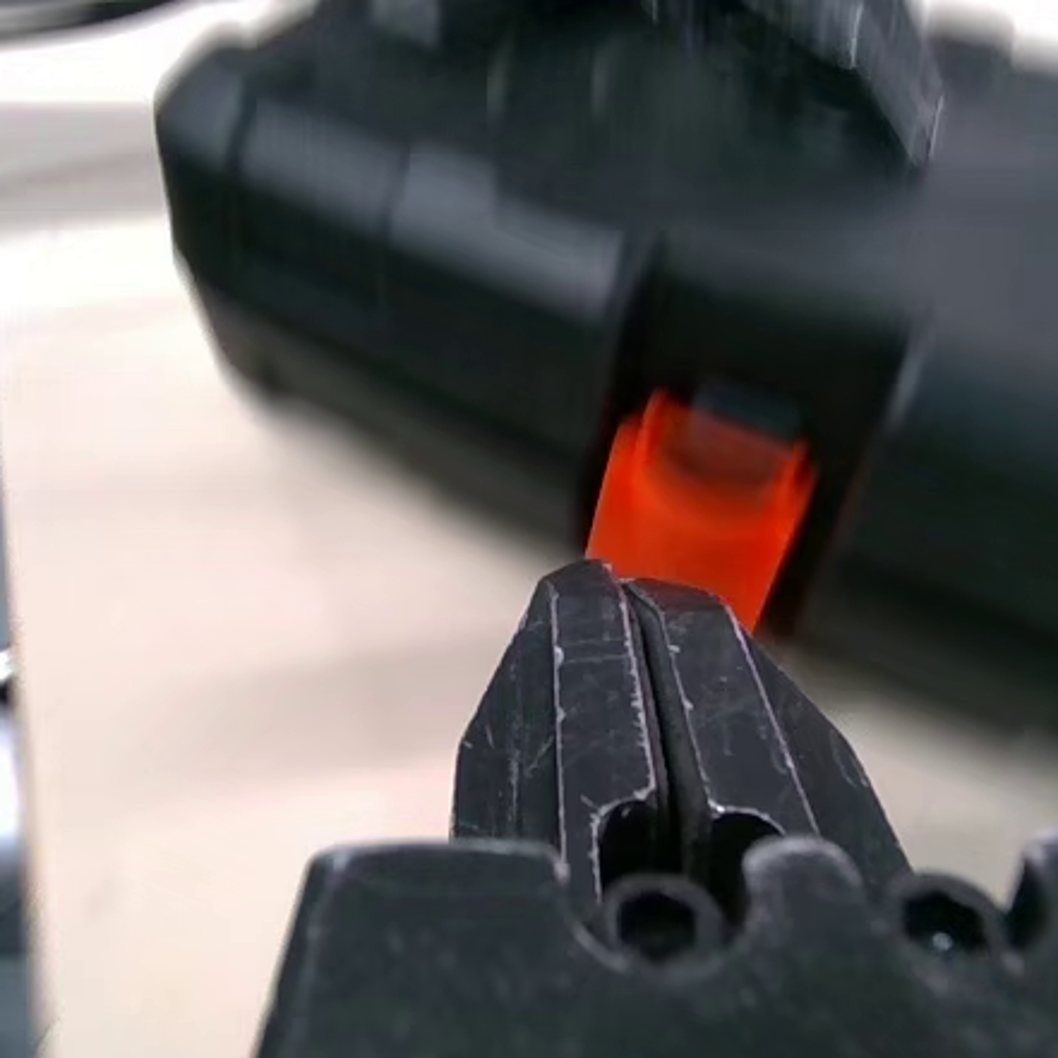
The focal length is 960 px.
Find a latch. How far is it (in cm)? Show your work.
Pixel: (704, 509)
Edge pixels: (604, 474), (792, 540)
Span in pixels = √((792 − 604)² + (540 − 474)²) = 199 px
Actual span ≈ 2.8 cm
Distance from the camera = focal length × actual span / span in pixels = 960 × 2.8 / 199 = 13.5 cm
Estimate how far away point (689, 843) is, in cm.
6.2
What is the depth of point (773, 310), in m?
0.122
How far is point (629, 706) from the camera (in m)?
0.068
